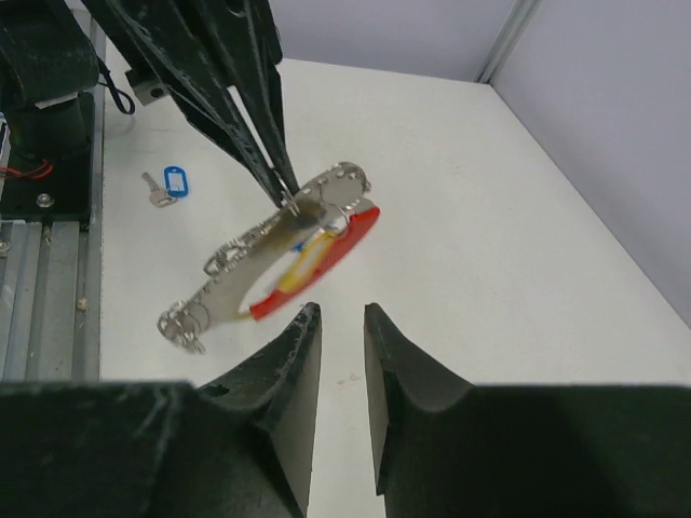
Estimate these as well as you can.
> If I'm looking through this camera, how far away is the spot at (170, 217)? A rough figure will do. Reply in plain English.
In this image, the depth of the spot at (170, 217) is roughly 43 centimeters.
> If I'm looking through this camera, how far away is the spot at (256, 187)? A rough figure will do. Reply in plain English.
In this image, the depth of the spot at (256, 187) is roughly 49 centimeters.
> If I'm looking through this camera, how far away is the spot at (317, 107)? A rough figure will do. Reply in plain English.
In this image, the depth of the spot at (317, 107) is roughly 63 centimeters.
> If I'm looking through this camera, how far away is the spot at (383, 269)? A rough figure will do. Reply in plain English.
In this image, the depth of the spot at (383, 269) is roughly 47 centimeters.
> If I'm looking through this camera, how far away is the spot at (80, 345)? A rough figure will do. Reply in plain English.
In this image, the depth of the spot at (80, 345) is roughly 33 centimeters.
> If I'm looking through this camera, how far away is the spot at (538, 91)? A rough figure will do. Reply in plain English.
In this image, the depth of the spot at (538, 91) is roughly 79 centimeters.
